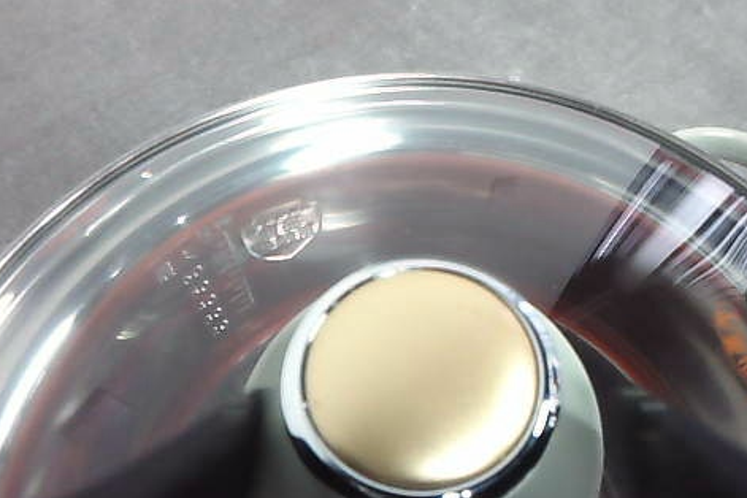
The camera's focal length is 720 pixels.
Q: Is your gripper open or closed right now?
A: I can't tell, because no gripper fingers are clearly visible in the photo.
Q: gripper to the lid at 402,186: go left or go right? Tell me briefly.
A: The answer is left.
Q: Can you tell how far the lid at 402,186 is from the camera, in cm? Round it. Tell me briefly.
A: I'd estimate 22 cm.
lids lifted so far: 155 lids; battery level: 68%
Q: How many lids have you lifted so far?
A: 155 lids
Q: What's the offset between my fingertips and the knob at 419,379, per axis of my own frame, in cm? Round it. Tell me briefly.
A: It's 0 cm to the left, 1 cm up and 1 cm back.
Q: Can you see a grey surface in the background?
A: Yes, there is a grey surface behind the round object.
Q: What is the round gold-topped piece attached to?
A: The clear lid
